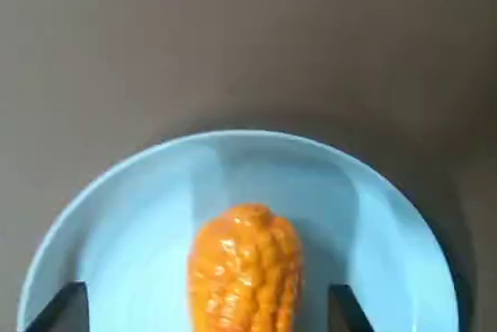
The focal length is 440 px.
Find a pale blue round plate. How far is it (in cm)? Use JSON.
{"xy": [126, 238], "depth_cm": 19.1}
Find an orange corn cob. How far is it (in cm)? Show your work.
Position in the image: (245, 284)
Endpoints: (188, 304), (296, 304)
Size in the image = 296 - 188 = 108 px
Actual size ≈ 4.1 cm
Distance = focal length · actual size / size in the image = 440 · 4.1 / 108 = 16.7 cm
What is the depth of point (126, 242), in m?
0.192
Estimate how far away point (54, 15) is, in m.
0.179
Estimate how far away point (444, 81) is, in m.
0.188
